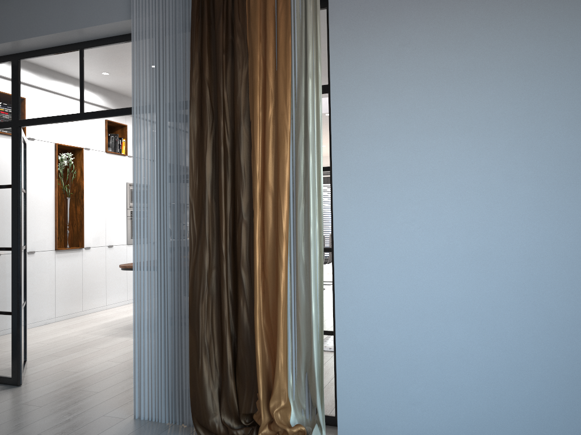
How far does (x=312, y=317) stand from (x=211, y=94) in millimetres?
1477

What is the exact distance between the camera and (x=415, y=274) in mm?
2779

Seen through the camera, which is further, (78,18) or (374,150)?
(78,18)

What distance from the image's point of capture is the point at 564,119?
8.35 ft

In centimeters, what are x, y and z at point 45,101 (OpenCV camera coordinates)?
(-196, -82, 402)

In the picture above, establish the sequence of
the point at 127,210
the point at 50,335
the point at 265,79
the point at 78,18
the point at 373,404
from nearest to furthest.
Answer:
1. the point at 373,404
2. the point at 265,79
3. the point at 78,18
4. the point at 50,335
5. the point at 127,210

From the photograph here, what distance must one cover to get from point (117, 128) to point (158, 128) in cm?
528

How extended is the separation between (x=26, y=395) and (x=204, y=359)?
5.87 feet

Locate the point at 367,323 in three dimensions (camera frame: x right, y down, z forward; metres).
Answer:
(0.44, 0.68, 2.86)

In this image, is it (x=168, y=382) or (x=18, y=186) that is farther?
(x=18, y=186)

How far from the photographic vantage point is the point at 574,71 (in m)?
2.53

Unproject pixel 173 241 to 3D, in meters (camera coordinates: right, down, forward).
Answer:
(-0.76, 0.24, 3.28)

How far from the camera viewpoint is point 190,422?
10.4 ft

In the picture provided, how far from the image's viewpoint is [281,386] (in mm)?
2844

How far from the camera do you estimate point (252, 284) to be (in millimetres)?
3007

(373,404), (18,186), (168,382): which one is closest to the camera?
(373,404)

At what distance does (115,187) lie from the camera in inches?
309

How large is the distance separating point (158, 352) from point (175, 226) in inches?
32.7

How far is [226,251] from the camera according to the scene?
9.90 feet

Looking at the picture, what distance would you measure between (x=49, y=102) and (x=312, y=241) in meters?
2.56

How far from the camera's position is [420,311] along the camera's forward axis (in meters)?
2.76

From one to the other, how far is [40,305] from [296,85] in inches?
203

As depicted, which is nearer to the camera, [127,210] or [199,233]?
[199,233]
